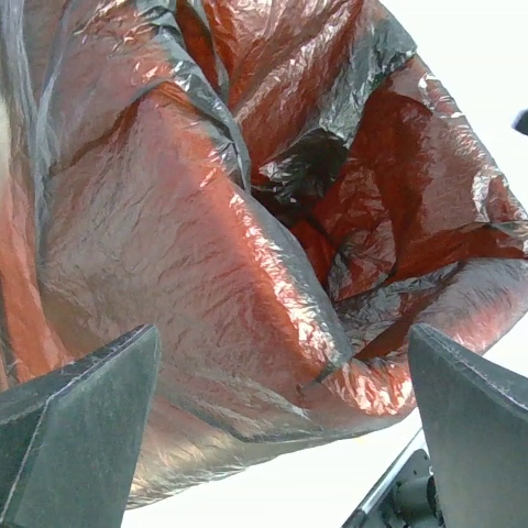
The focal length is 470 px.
In the gripper's forward direction, the gap from the tips to the trash bag located at (220,178) measures 2 in.
The left-right offset of the trash bag located at (220,178) with respect to the end effector is 1 in to the left.
